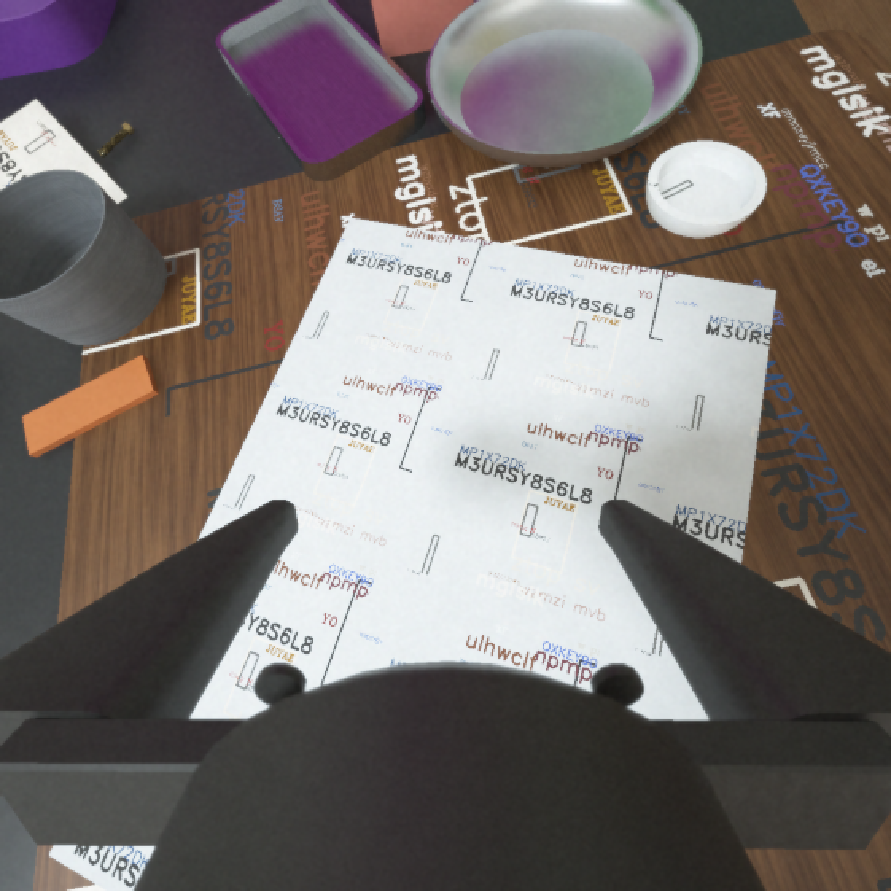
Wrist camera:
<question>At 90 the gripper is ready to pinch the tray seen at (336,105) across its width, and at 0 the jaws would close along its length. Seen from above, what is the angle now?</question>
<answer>58°</answer>
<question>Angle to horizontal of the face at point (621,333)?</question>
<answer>0°</answer>
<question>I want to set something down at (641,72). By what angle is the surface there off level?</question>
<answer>1°</answer>
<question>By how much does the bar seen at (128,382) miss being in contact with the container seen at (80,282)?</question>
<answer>2.1cm</answer>
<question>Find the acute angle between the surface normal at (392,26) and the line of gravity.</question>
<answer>90°</answer>
